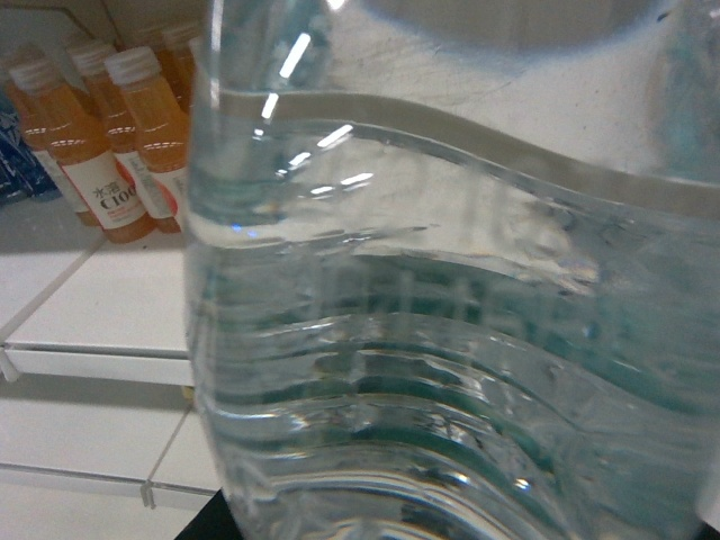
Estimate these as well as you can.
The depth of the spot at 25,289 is 48.5 cm.
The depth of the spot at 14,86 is 46.3 cm.
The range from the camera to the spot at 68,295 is 47.6 cm.
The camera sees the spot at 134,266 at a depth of 49.2 cm.
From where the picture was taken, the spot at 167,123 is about 39.0 cm away.
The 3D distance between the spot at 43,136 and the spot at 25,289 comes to 16.9 cm.
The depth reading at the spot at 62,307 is 46.1 cm.
